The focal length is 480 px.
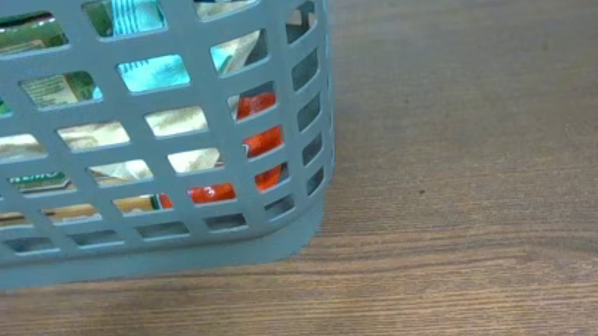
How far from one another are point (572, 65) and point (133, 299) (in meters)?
0.371

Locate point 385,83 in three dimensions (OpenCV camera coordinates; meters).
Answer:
(0.074, -0.072, 0.406)

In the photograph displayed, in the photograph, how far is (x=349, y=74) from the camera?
16.78 inches

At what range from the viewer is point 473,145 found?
1.083 ft

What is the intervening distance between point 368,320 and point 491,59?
26.8 centimetres

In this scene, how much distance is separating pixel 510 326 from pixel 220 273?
0.165 meters

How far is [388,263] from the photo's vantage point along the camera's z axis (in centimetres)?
27.1

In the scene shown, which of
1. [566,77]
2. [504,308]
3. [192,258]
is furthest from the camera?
[566,77]

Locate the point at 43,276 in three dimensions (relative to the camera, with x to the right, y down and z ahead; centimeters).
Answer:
(-15.5, 6.6, 29.7)

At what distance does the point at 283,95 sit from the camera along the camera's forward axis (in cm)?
20.2

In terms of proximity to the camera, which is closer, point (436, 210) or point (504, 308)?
point (504, 308)

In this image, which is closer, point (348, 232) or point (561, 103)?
point (348, 232)

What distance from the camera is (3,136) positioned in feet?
0.664

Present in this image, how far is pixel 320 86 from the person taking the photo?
222mm

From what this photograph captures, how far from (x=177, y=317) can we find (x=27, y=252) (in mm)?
90

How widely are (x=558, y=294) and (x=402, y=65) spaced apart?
0.807 ft

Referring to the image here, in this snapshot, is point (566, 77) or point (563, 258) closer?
point (563, 258)

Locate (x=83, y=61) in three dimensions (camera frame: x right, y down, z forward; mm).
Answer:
(-76, -38, 176)

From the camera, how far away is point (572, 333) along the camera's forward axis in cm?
21.9

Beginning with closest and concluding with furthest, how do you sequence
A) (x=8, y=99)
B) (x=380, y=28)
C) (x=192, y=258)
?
(x=8, y=99), (x=192, y=258), (x=380, y=28)

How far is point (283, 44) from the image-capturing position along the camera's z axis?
0.187 metres

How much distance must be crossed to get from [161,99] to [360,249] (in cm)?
14.9

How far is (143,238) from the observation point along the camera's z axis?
260mm
